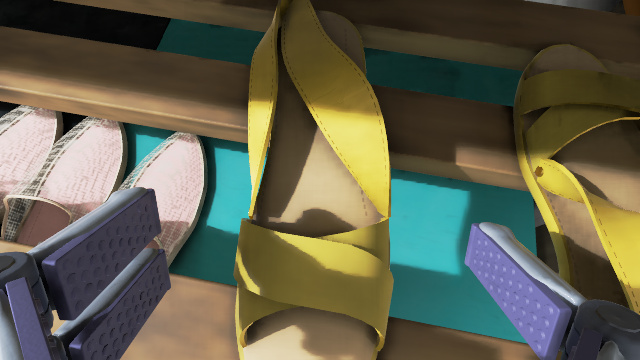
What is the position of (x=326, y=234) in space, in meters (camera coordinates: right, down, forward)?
(0.003, 0.029, 0.173)

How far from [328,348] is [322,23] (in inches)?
7.45

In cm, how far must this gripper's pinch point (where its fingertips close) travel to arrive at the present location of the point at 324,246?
0.4

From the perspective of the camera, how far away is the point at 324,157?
0.599 ft

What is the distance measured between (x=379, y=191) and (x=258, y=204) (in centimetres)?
6.5

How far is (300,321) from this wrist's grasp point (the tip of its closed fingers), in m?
0.052

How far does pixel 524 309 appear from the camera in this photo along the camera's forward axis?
9.7 cm

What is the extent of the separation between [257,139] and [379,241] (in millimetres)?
80

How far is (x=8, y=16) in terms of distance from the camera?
451 mm

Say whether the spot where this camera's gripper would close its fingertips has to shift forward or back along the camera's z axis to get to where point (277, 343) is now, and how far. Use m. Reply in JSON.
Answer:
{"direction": "forward", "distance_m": 0.023}

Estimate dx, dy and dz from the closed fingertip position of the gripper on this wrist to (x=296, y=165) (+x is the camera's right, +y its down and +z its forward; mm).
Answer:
(-12, -32, 51)

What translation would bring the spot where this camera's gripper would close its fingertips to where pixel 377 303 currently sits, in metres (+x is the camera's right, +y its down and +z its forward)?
(0.025, 0.026, 0.004)

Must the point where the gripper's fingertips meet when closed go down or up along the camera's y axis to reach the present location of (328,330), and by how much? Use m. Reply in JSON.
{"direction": "down", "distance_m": 0.047}

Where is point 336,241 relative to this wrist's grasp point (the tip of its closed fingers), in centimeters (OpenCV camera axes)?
(0.8, 0.1, 0.4)

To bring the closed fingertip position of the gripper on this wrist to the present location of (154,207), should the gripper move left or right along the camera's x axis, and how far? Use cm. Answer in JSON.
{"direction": "left", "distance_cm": 6.0}

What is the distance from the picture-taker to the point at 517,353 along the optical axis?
161 millimetres

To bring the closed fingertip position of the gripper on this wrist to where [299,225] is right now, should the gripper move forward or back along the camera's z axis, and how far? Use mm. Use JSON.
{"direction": "forward", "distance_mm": 44}

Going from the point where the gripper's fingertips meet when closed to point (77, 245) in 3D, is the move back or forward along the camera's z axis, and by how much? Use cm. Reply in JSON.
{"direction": "back", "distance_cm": 4.6}

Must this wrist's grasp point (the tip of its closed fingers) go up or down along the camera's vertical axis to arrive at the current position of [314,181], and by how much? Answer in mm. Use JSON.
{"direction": "up", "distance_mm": 23}

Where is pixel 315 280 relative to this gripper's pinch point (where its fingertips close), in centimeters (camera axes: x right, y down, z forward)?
(0.0, 1.5, -0.1)
